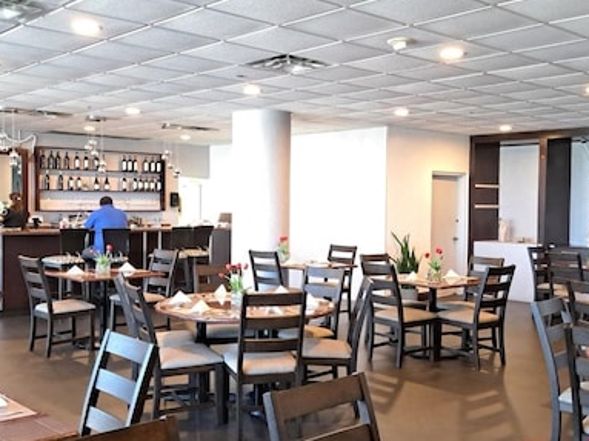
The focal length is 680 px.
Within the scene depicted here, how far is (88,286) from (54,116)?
3.63 meters

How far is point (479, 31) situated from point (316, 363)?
9.33ft

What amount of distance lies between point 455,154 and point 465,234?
59.7 inches

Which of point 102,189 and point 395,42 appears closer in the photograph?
point 395,42

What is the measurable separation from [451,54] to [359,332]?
107 inches

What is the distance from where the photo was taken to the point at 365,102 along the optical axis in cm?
893

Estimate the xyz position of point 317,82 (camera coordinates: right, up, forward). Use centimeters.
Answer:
(26, 155, 756)

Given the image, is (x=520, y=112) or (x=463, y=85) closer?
(x=463, y=85)

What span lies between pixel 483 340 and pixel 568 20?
421 cm

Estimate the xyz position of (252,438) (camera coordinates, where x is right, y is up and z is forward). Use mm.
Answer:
(-273, -1441, 4503)

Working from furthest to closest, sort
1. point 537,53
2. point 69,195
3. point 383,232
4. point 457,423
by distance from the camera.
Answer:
point 69,195
point 383,232
point 537,53
point 457,423

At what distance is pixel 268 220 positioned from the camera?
9.59 m

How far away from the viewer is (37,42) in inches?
232

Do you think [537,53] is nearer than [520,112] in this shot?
Yes

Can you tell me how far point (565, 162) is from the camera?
12.4 meters

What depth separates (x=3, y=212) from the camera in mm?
12411

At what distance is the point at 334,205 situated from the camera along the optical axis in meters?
12.3

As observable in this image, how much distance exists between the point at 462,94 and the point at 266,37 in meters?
3.41

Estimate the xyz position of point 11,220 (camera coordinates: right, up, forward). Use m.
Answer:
(-4.51, 0.00, 10.87)

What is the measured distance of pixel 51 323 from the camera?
6.71 meters

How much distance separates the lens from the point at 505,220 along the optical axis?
13.3 meters

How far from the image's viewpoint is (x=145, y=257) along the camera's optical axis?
11204 mm

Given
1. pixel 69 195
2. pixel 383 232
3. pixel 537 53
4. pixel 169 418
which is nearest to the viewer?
pixel 169 418
